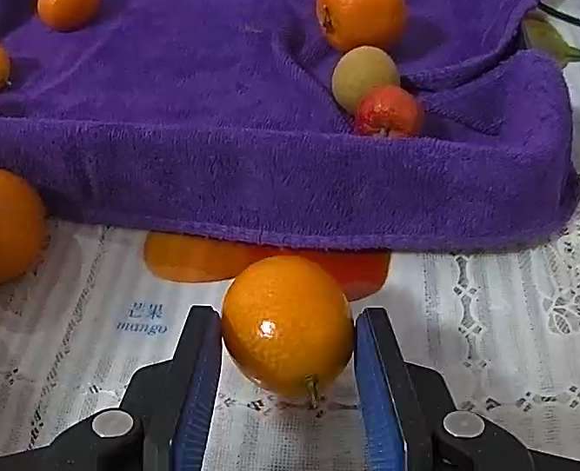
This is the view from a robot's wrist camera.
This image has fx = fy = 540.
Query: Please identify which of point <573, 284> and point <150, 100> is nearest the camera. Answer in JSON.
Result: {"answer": "point <573, 284>"}
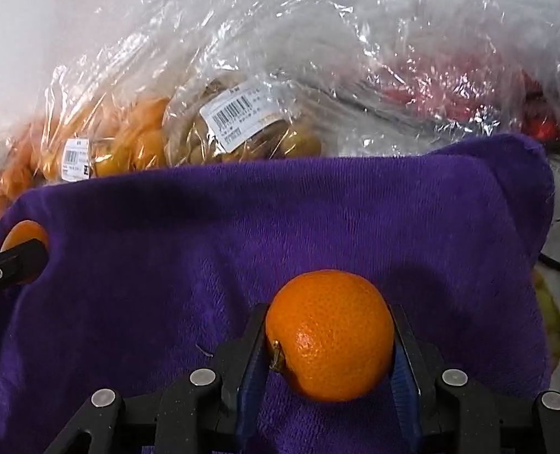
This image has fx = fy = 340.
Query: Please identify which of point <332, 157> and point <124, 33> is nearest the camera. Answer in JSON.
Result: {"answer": "point <332, 157>"}
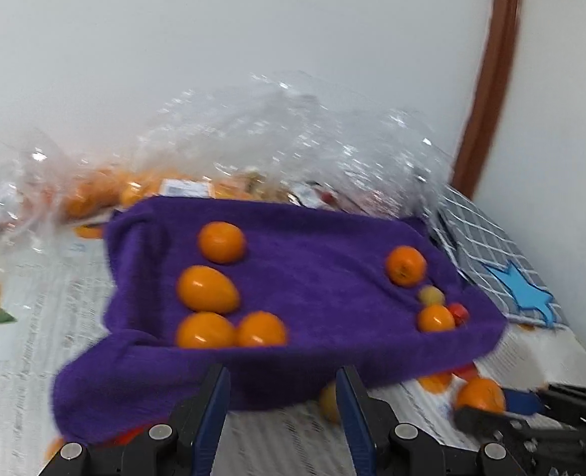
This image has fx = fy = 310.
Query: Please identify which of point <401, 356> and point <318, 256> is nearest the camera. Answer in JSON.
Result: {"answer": "point <401, 356>"}
